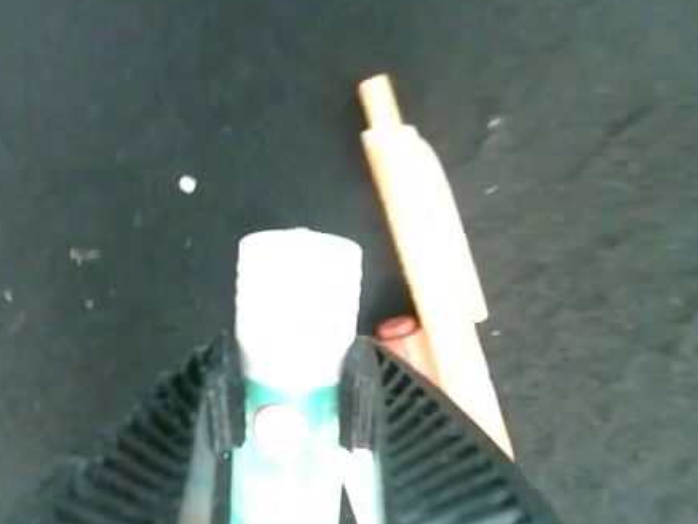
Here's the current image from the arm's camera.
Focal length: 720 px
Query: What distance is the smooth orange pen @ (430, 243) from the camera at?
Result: It's about 0.167 m away.
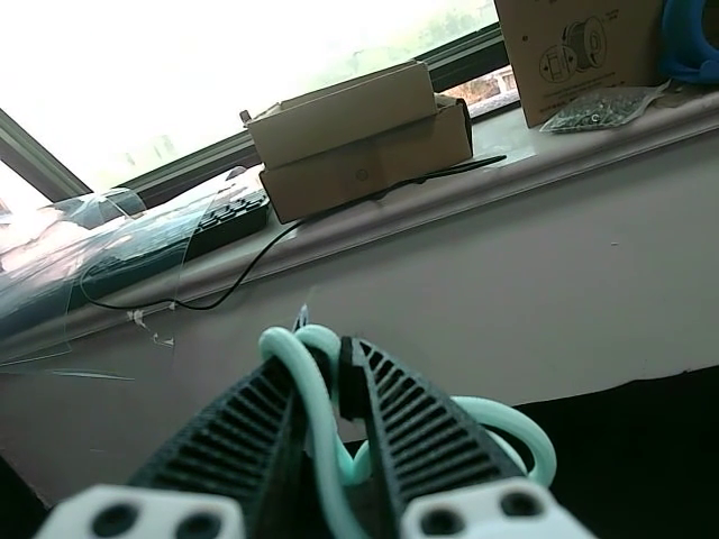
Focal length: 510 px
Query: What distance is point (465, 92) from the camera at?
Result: It's about 0.761 m away.
